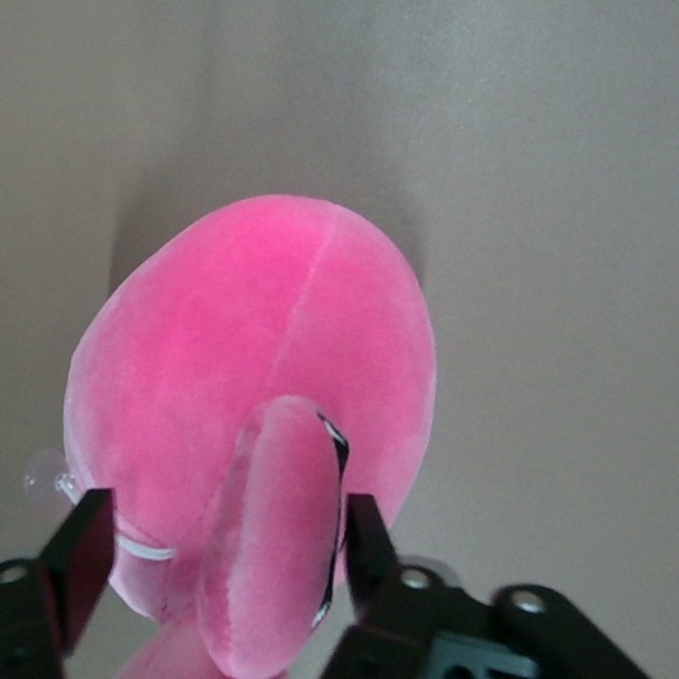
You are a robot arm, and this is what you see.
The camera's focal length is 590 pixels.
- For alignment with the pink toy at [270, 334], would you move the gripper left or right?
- Pretty sure it's right.
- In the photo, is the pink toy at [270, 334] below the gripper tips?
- No.
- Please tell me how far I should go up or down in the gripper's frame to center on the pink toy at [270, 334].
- You'd move 2.3 inches up.
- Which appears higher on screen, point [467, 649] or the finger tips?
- The finger tips are higher in the picture.
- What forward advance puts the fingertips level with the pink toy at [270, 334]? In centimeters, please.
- 1 centimeter.
